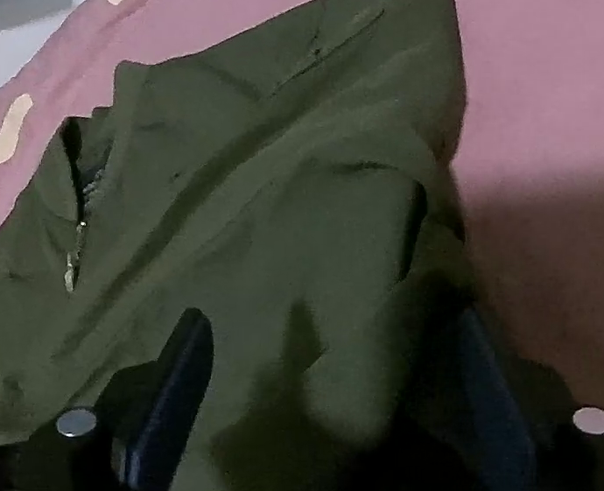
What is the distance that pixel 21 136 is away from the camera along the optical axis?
0.562 m

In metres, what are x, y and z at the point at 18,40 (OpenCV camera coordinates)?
(-0.566, -0.392, 0.907)

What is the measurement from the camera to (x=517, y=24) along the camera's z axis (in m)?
0.183

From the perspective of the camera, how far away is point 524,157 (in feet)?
0.534

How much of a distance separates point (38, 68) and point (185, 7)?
1.235 feet

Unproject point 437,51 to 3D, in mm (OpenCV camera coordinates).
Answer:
(49, -70, 184)

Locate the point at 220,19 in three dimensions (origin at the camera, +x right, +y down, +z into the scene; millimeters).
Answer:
(-57, -153, 344)

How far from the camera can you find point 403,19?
20.0 centimetres

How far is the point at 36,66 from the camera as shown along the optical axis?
2.169ft

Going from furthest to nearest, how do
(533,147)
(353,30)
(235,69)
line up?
(235,69), (353,30), (533,147)

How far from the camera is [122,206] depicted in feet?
1.001

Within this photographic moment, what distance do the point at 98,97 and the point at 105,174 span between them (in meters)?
0.136

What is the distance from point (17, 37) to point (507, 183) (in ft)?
3.414

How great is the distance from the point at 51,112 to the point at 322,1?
39.1 centimetres

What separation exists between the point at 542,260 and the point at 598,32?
8.7 cm

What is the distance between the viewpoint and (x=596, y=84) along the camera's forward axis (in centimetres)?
15.4

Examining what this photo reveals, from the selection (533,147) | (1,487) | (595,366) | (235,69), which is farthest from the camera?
(235,69)

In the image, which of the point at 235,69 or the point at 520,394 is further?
the point at 235,69

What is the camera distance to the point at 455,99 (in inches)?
7.06

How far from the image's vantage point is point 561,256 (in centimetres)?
14.2

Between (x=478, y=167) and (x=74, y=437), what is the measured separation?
0.482 ft

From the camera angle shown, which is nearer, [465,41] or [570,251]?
[570,251]

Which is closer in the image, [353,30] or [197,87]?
[353,30]
